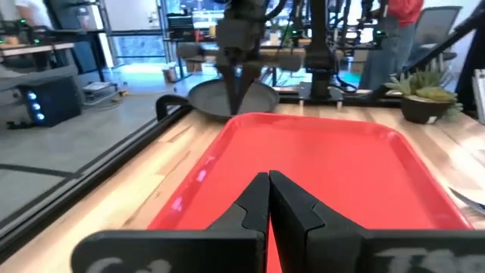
right of the claw: the tray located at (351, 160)? True or false?
=> true
how far ahead along the gripper direction is the tray
In centimeters, please.
=> approximately 30.0 cm
